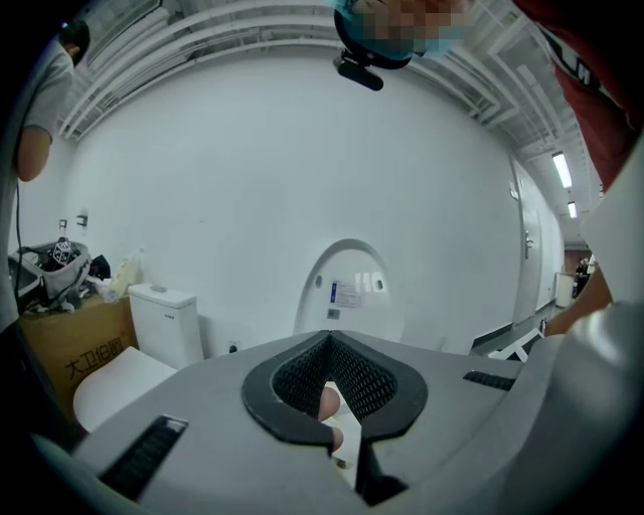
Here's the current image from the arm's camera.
Q1. Straight-line distance, point (277,230) to point (258,234), in inches?
A1. 3.5 inches.

Q2. Point (234,166) — depth, in inches?
A2. 24.4 inches.

Q3. Let me know the depth of point (360,204). Give it in inches.
A3. 26.9 inches.

Q4. What's the distance between point (360,204) and point (205,182), in inches?
A4. 30.7 inches.

Q5. What is the Euclidean distance between point (424,239) and point (364,264), in inches?
A5. 15.2 inches.

